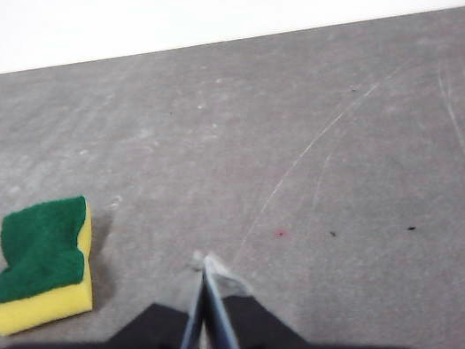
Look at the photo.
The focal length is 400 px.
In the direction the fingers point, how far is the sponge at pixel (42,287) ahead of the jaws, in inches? 4.0 inches
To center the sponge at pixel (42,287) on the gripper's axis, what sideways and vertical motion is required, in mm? 103 millimeters to the left, 79 millimeters down
